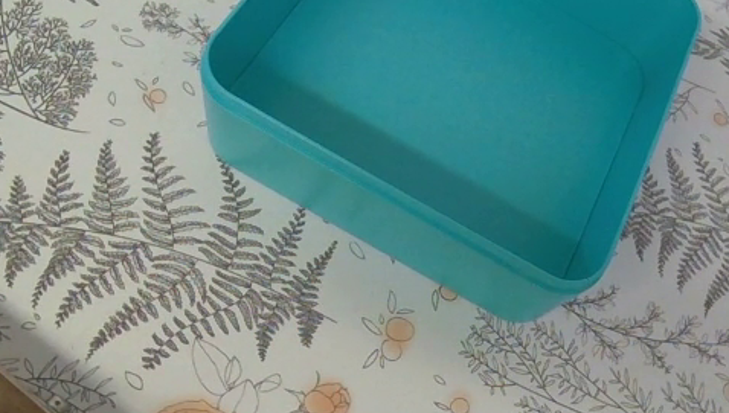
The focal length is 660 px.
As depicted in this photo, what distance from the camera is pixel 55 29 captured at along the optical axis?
32.2 cm

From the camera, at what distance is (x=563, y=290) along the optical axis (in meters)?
0.25

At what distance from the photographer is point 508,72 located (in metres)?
0.35

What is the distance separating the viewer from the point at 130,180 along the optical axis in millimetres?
300

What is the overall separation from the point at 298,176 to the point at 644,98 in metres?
0.20

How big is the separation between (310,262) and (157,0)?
153 millimetres

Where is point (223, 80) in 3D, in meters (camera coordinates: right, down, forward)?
(-0.061, -0.056, 0.300)

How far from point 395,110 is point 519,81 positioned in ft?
0.24

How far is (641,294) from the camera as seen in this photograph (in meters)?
0.32

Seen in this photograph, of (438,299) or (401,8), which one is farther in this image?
(401,8)

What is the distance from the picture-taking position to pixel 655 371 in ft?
0.99

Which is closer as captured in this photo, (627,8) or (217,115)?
(217,115)

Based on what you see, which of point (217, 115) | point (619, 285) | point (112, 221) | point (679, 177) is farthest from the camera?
point (679, 177)

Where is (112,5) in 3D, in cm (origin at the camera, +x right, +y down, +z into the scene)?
(-11.9, -9.6, 33.2)

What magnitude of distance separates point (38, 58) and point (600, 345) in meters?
0.29

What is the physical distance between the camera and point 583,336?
11.89 inches

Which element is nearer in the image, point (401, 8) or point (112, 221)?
point (112, 221)

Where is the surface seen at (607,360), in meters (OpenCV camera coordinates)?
(0.117, 0.074, 0.299)

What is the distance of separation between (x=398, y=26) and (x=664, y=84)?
14.0 cm

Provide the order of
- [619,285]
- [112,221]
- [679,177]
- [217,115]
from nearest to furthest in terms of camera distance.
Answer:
[217,115] < [112,221] < [619,285] < [679,177]

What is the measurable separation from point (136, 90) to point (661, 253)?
10.63 inches

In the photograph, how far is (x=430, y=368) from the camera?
0.939 feet

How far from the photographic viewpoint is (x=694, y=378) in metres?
0.30
